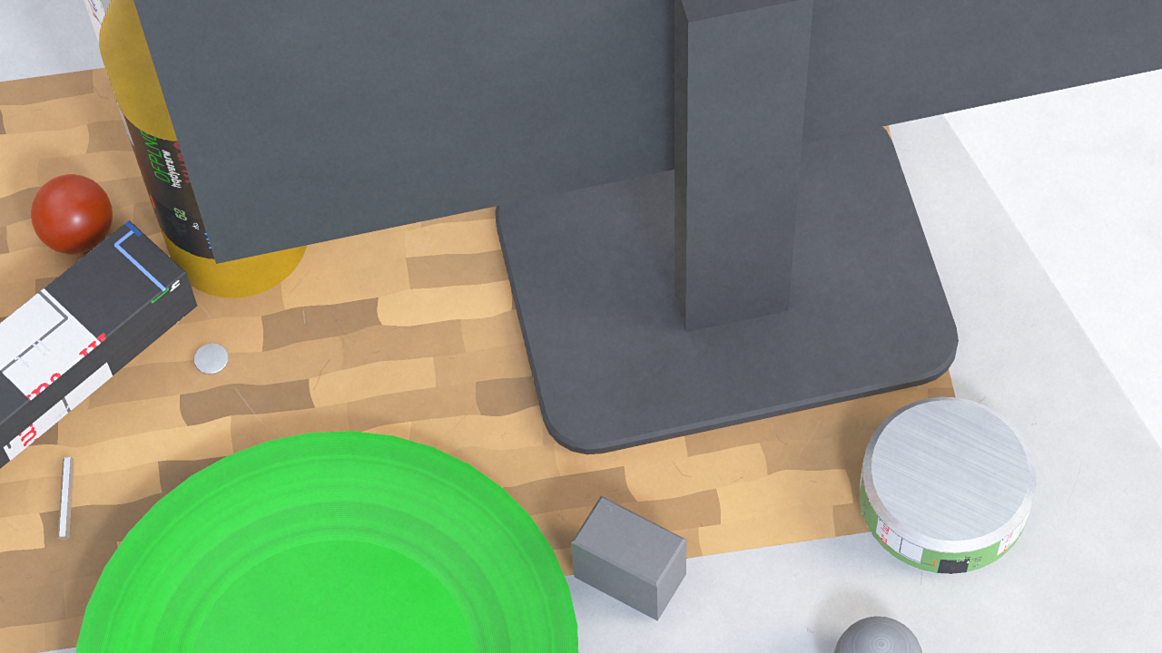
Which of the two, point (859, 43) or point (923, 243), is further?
point (923, 243)

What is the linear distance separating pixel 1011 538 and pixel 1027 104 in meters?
1.07

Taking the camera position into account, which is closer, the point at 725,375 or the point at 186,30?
the point at 186,30

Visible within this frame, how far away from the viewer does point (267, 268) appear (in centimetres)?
130.8

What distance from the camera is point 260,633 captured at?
122.4 cm

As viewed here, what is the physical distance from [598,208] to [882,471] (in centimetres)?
22.2

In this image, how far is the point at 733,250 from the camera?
4.039 feet

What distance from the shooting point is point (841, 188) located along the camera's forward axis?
1.33 meters

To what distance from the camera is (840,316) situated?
1294mm

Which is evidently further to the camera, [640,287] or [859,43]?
[640,287]

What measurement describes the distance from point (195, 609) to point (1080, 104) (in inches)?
48.57

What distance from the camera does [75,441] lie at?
128.4 centimetres

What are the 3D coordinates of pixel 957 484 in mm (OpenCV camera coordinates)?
(184, 78, 1217)

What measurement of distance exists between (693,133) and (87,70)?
0.43m

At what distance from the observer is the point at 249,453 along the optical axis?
1251 millimetres

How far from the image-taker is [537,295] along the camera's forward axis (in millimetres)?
1306

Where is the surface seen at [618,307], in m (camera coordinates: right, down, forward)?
(0.020, -0.010, 1.301)

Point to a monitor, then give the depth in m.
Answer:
(616, 106), 1.147 m
